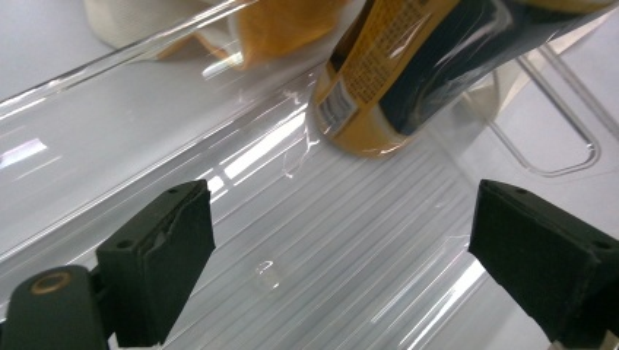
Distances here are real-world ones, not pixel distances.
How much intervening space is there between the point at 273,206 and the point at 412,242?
0.078m

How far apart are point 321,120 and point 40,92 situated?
13.7cm

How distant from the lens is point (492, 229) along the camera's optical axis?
8.4 centimetres

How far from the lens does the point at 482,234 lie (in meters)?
0.088

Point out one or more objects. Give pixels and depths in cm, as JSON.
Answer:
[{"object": "bottle", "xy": [408, 72], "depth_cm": 10.5}, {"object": "tray", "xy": [241, 212], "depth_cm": 15.6}]

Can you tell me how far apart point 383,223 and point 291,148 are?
6.4cm

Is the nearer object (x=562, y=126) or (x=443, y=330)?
(x=443, y=330)

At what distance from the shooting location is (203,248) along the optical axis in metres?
0.088

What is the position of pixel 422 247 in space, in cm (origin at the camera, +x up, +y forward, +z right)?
(-3.9, 17.2, 6.1)

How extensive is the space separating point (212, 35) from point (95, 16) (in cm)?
7.2

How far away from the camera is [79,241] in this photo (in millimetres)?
139

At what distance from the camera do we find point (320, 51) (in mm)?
187

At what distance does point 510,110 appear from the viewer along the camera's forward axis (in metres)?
0.209

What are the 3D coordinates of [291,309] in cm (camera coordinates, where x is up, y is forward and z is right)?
(-6.4, 15.1, -0.9)

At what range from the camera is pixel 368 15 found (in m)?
0.106

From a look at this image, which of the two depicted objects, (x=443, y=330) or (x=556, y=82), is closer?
(x=443, y=330)

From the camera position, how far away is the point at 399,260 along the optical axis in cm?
16.8

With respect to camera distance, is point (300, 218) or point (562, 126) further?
point (562, 126)
